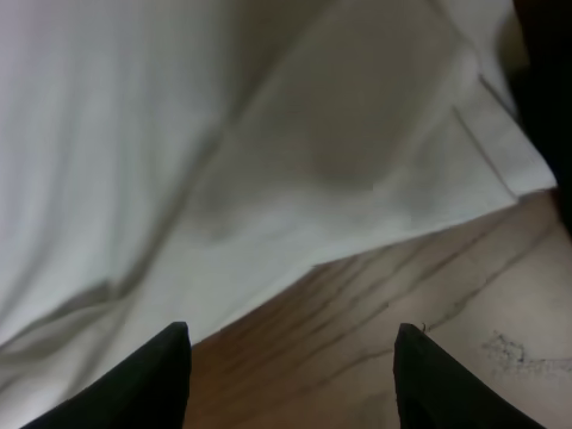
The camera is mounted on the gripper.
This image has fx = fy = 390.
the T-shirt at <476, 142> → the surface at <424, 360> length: 7.2 cm
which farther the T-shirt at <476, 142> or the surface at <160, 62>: The surface at <160, 62>
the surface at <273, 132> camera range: 13.5 cm
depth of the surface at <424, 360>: 7.6 cm
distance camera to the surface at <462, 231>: 12.9 cm
